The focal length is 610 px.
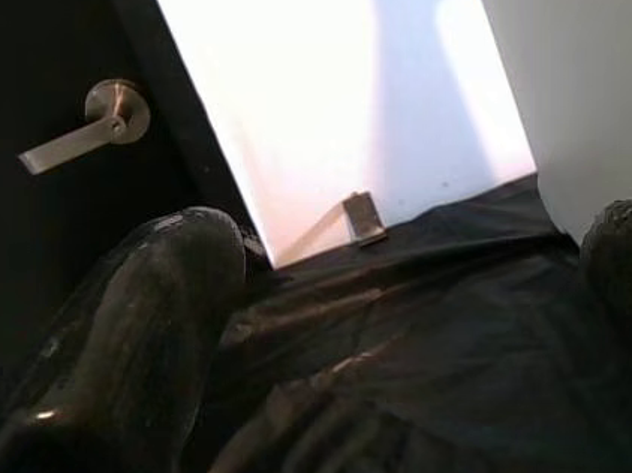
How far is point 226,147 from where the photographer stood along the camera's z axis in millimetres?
569

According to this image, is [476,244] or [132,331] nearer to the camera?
[132,331]

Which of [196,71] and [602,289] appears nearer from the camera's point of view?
[602,289]

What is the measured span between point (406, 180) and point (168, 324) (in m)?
0.544

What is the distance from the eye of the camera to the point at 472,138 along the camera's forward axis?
0.593m

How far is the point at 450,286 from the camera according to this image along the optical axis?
0.536 m

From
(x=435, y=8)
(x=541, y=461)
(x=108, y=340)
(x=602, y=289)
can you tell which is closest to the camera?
(x=108, y=340)

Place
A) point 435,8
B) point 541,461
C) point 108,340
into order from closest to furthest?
point 108,340 < point 541,461 < point 435,8

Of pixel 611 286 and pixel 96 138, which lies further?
pixel 96 138

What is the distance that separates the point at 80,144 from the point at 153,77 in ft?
0.440

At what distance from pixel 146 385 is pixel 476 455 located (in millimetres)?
331

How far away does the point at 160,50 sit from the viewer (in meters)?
0.529

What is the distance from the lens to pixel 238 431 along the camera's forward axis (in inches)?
17.48

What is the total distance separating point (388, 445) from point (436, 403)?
4.6 centimetres

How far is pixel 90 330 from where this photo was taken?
6.6 centimetres

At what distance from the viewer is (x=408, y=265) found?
0.564m

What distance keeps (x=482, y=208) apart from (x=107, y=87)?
0.390 metres

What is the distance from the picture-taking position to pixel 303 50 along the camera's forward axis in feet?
1.779

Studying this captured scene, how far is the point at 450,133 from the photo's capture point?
58.9 centimetres

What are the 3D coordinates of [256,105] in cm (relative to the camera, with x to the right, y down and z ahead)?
(-5.3, -11.9, 55.6)

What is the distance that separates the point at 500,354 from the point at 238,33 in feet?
1.129

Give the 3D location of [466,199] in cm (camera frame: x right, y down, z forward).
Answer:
(15.7, -3.8, 62.2)

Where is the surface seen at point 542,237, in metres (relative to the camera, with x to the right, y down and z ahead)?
(0.207, 0.001, 0.539)
